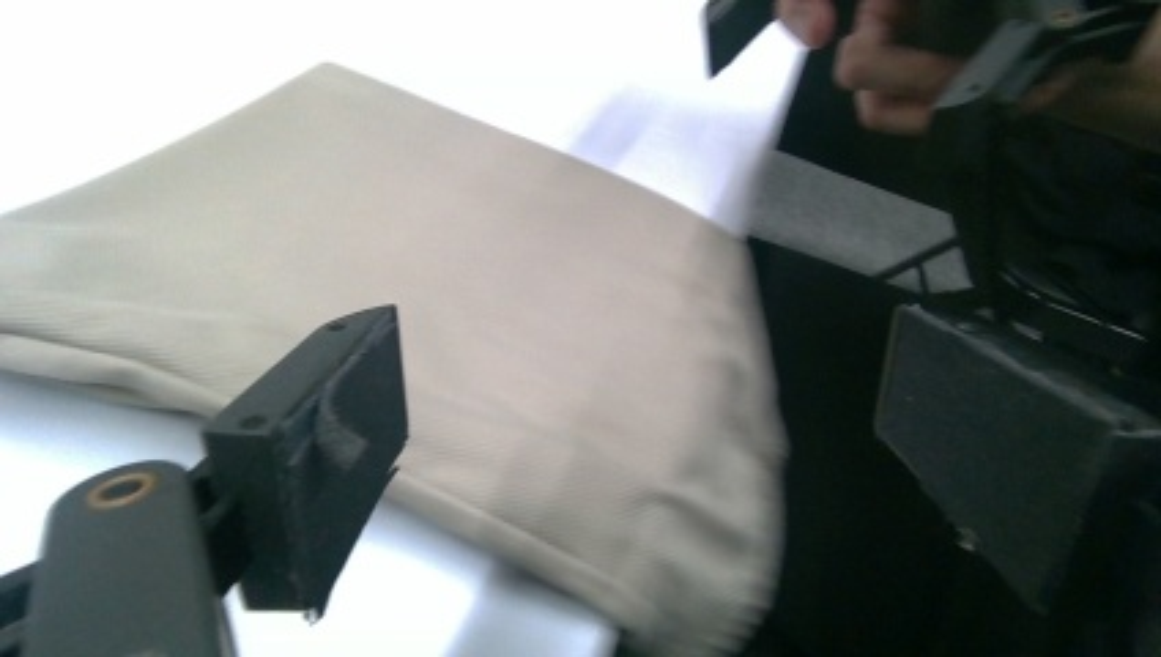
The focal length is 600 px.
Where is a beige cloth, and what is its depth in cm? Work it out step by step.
Pixel: (343, 201)
Endpoints: (99, 179), (776, 478)
Apparent size = √((776 − 99)² + (478 − 179)²) = 740 px
Physical size ≈ 25.0 cm
Distance = focal length × physical size / apparent size = 600 × 25.0 / 740 = 20.3 cm
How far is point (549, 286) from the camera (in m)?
0.210
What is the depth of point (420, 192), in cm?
23.3
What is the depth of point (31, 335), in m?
0.163
